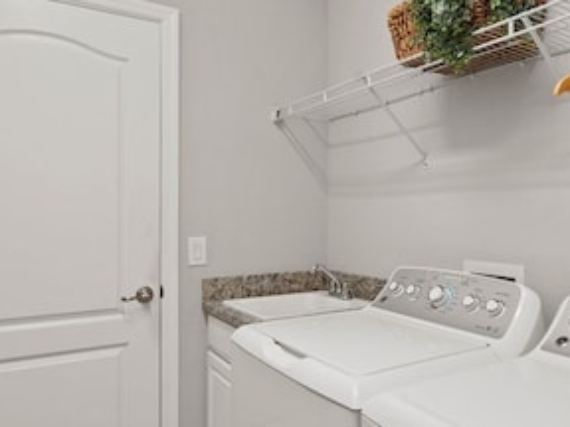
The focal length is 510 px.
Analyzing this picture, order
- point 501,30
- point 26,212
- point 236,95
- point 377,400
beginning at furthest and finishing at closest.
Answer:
point 236,95
point 26,212
point 501,30
point 377,400

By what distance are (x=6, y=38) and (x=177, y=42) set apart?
1.95 feet

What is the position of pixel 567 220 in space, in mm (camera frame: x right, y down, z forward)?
(815, 20, 1372)

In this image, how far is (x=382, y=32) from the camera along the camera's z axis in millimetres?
2168

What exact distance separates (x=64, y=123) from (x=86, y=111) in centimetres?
9

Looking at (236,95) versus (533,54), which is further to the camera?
(236,95)

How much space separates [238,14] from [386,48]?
0.73m

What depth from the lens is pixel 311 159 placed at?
255cm

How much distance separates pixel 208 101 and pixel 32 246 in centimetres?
90

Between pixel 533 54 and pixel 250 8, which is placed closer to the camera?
pixel 533 54

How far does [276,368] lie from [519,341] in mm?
600

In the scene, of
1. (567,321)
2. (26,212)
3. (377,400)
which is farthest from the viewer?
(26,212)

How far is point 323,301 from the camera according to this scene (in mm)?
2370

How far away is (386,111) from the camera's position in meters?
2.00

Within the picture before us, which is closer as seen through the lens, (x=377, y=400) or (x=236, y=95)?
(x=377, y=400)

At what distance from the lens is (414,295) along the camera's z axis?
1.55 metres

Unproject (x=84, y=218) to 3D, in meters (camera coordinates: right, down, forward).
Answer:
(-0.74, 0.02, 2.09)

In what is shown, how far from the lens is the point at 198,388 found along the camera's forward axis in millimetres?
2292

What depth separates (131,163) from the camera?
2.17 metres

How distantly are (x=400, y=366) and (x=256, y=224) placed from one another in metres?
1.46

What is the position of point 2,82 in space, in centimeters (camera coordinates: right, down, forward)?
(-97, -46, 198)

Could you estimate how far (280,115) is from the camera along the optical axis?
8.09 feet

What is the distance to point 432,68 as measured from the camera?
1.60m
